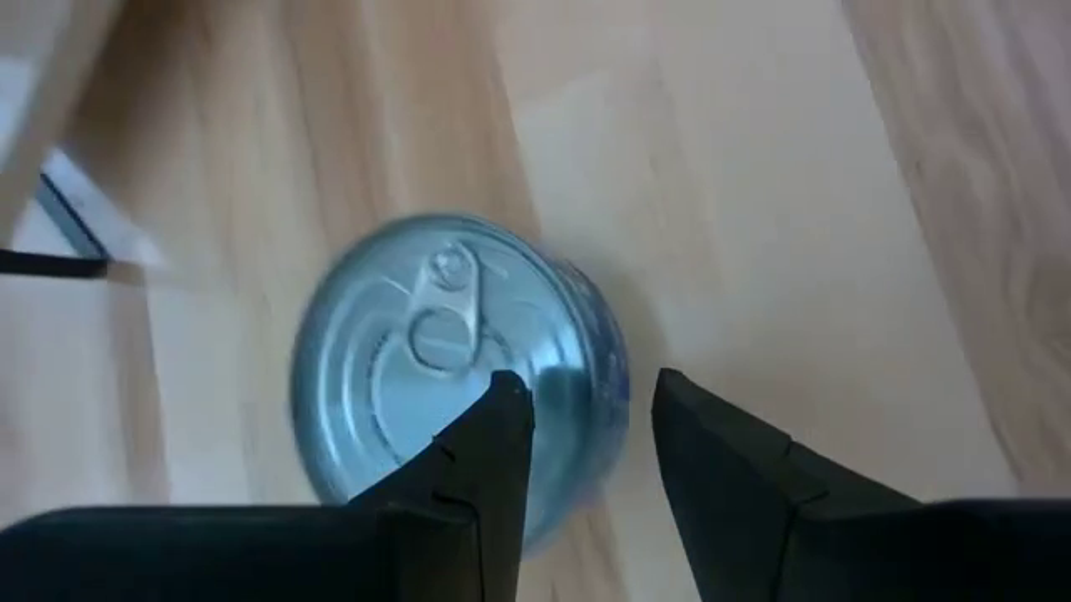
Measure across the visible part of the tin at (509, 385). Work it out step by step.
Actual size ≈ 8.7 cm
Endpoints: (298, 335), (627, 413)
Apparent size = sqrt((627 - 298)^2 + (413 - 335)^2) = 338 px
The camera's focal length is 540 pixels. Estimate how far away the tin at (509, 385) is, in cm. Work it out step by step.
Depth = focal length * actual size / apparent size = 540 * 8.7 / 338 = 13.9 cm
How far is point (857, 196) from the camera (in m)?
0.122
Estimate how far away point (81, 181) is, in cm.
24.8
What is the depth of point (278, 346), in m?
0.191
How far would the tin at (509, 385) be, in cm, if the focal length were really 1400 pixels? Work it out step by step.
Depth = focal length * actual size / apparent size = 1400 * 8.7 / 338 = 36.0 cm
